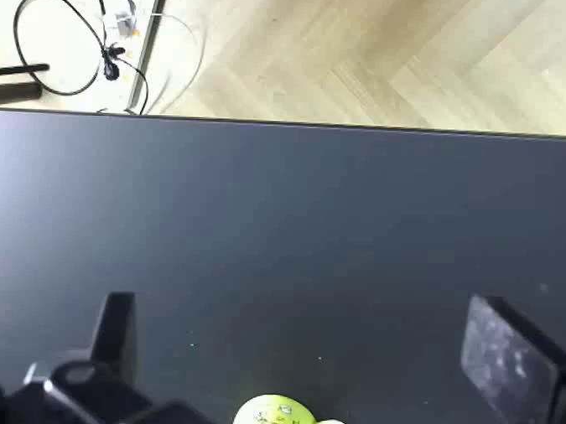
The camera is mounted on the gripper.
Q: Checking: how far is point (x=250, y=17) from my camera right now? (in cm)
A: 129.5 cm from the camera.
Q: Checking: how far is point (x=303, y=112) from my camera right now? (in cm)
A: 133.3 cm from the camera.
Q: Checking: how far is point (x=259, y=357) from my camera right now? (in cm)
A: 58.1 cm from the camera.
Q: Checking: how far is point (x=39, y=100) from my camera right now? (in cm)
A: 140.2 cm from the camera.
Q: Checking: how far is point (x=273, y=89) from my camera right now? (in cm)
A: 132.7 cm from the camera.
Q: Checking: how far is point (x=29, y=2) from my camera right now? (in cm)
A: 134.8 cm from the camera.
